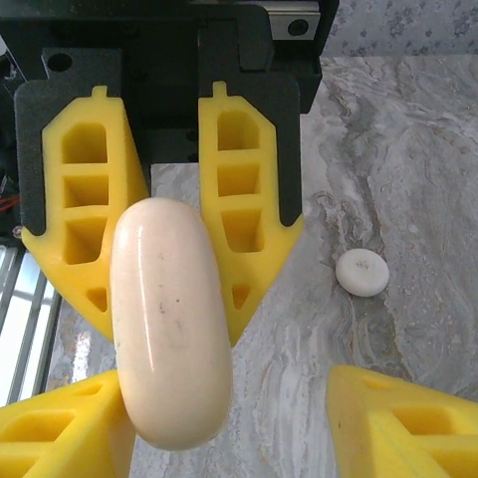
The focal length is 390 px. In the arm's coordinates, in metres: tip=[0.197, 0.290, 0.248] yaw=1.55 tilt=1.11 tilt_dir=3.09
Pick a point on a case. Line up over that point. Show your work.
Case: at (170, 319)
Where the gripper would land: (233, 386)
Error right in the image ≈ -0.013 m
Error up in the image ≈ 0.003 m
Image right, in the arm's axes = (cos(yaw), sin(yaw)) = (cos(1.55), sin(1.55)) = (0.021, 1.000)
Image up, in the arm's axes = (-sin(yaw), cos(yaw)) = (-1.000, 0.021)
Move = error right × image right + error up × image up = -0.013 × (0.021, 1.000) + 0.003 × (-1.000, 0.021) = (-0.003, -0.013) m
Goal = tip + move = (0.197, 0.290) + (-0.003, -0.013) = (0.194, 0.277) m
Distance to move = √((-0.003)² + (-0.013)²) = 0.013 m
Lined up before the move (within 0.02 m)? 0.013 < 0.02, so yes
